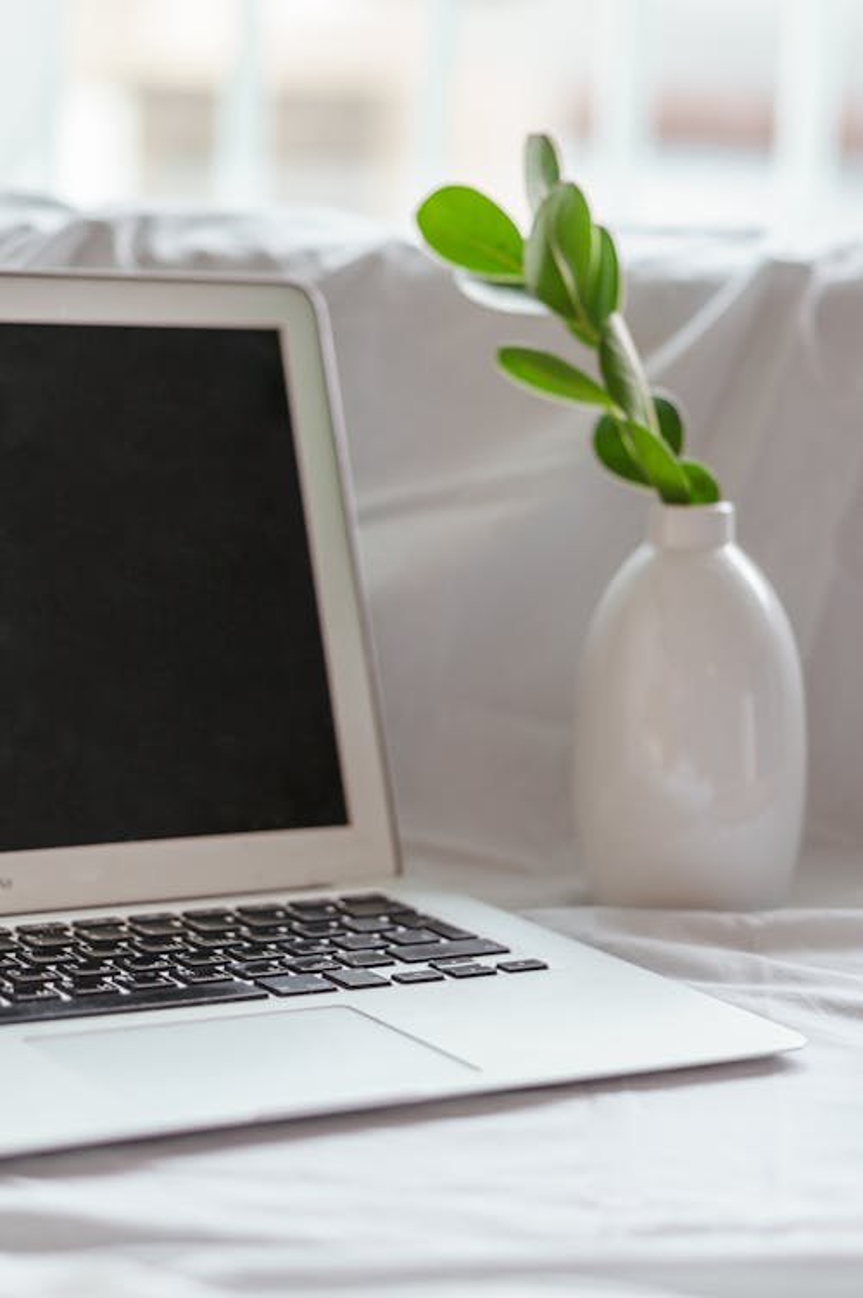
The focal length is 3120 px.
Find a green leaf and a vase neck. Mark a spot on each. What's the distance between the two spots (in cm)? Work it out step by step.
Green leaf: pixel (548, 264), depth ~ 105.1 cm
Vase neck: pixel (691, 525), depth ~ 108.4 cm
Offset in the image plane ~ 10.0 cm
Depth offset = 108.4 - 105.1 = 3.3 cm
Straight-line distance = sqrt(offset in the image plane**2 + depth offset**2) = sqrt(10.0**2 + 3.3**2) = 10.5 cm
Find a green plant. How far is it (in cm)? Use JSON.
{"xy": [582, 308], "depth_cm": 106.6}
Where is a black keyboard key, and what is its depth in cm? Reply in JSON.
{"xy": [449, 950], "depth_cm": 97.8}
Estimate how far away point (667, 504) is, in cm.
109.4
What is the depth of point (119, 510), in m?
1.08
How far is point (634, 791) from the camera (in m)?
1.08
